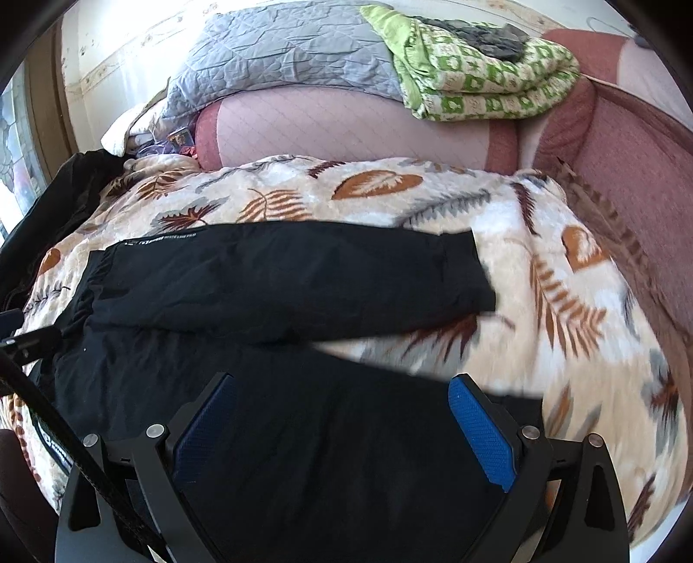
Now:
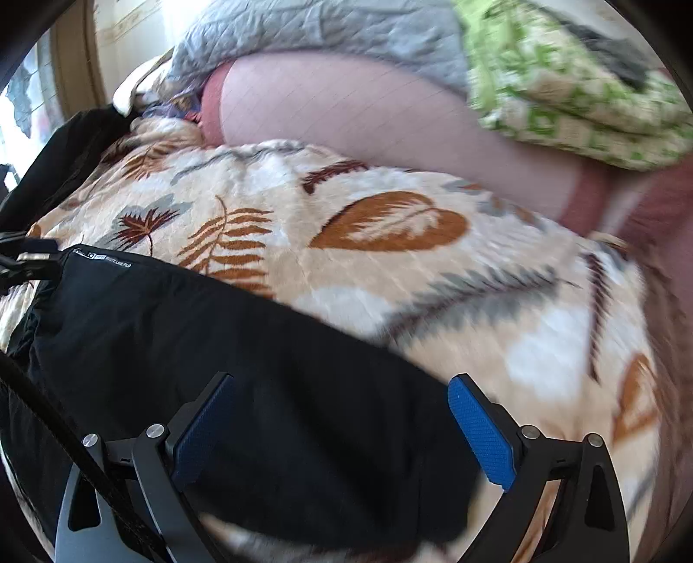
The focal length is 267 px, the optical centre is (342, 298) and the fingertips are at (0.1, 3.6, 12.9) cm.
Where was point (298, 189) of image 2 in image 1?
[308, 176]
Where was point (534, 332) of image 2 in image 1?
[480, 214]
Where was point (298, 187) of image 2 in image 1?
[307, 175]
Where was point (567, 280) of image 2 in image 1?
[497, 192]
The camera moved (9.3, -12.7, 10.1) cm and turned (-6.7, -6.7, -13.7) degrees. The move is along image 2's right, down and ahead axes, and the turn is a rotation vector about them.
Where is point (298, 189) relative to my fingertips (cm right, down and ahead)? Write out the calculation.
Match in image 1: (308, 176)
Lens distortion: small
With the camera's turn undone = (308, 176) rotated by (6.7, 6.7, 13.7) degrees = (374, 135)
Shift in x = 374 - 298 = 76 px
Pixels from centre = 374 - 342 = 32 px
Depth = (focal length * move right - pixels from centre * move ahead) / shift = (267 * 9.3 - 32 * 10.1) / 76 = (2483.1 - 323.2) / 76 = 2159.9 / 76 = 28.4 cm
Right of the camera: about -5.0 cm
Down from the camera: about -12.5 cm
Offset = (right, down, depth) - fingertips = (-5.0, -12.5, 28.4) - (0.1, 3.6, 12.9) = (-5.1, -16.1, 15.5) cm
Would the fingertips close on that exact spot? no
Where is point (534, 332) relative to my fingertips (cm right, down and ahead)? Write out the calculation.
Match in image 1: (480, 214)
Lens distortion: too large to triangulate
Depth by eye: about 17.9 cm
Right of the camera: about 16.1 cm
Down from the camera: about 2.8 cm
Offset = (right, down, depth) - fingertips = (16.1, 2.8, 17.9) - (0.1, 3.6, 12.9) = (16.0, -0.8, 5.0) cm
Would the fingertips close on that exact spot? no
